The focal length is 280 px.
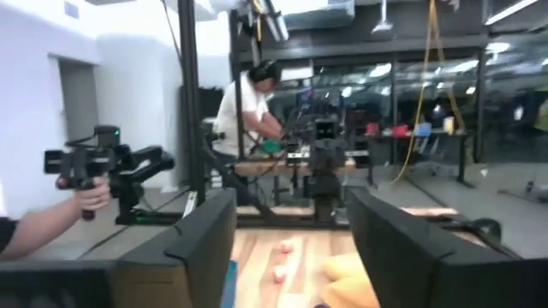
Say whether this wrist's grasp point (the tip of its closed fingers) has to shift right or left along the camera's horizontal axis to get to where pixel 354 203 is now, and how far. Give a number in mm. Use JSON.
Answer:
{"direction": "right", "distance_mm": 19}

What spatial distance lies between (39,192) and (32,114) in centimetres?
82.8

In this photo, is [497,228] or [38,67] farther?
[38,67]

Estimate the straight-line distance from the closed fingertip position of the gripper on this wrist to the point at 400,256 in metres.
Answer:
0.04

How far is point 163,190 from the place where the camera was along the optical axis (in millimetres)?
3959

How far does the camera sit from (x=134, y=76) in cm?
382.1

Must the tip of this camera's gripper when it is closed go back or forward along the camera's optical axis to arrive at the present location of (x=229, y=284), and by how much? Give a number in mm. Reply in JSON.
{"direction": "forward", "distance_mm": 350}

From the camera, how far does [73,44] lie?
11.112 feet

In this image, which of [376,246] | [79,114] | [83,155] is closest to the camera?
[376,246]

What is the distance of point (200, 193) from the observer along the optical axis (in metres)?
0.81

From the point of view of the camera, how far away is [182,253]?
6.0cm

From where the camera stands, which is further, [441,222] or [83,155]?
[441,222]

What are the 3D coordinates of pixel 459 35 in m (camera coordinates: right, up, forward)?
(2.807, 1.767, 4.147)

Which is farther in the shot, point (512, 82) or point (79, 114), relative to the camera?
point (512, 82)

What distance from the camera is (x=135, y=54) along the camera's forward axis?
12.371 feet

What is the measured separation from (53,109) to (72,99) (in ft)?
1.26

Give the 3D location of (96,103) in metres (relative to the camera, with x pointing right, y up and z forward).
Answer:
(-2.416, 0.676, 3.804)

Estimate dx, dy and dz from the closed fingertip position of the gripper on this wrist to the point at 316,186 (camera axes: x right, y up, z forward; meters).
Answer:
(0.107, -0.072, 0.641)

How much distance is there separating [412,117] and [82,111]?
4.73 meters

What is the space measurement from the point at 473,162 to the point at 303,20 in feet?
11.58

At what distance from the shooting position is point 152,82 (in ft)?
12.51

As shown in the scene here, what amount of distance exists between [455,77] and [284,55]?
2657 mm

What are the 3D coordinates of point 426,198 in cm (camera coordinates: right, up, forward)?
(192.1, -55.9, 345.2)

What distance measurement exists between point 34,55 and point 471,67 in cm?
570.5

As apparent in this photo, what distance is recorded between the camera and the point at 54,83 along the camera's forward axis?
123.62 inches

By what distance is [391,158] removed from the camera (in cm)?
453.2

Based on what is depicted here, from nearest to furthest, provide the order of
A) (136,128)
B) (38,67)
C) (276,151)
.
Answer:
1. (276,151)
2. (38,67)
3. (136,128)
